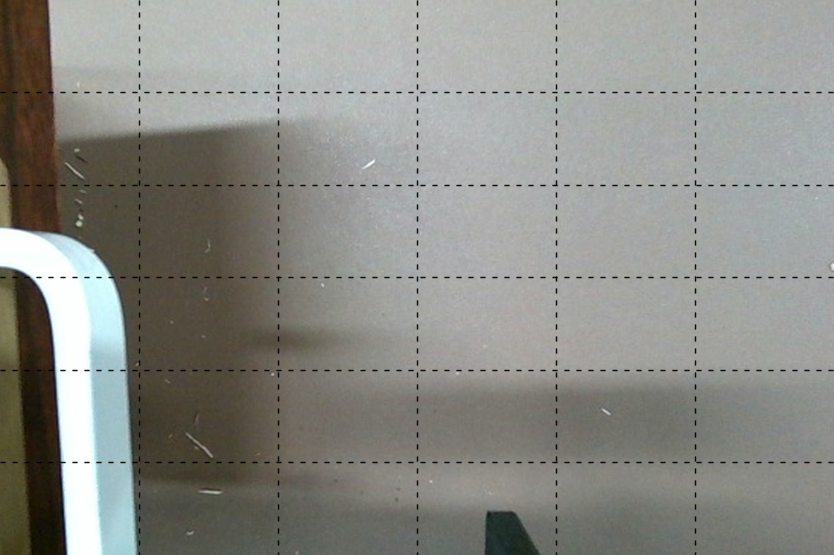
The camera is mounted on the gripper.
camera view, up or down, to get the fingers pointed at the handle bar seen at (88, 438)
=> Up from the camera's view.
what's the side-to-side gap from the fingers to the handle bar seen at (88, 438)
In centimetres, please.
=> From here, 3.7 cm to the left.
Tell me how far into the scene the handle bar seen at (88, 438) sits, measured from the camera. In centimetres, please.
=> Estimated at 10.5 cm.
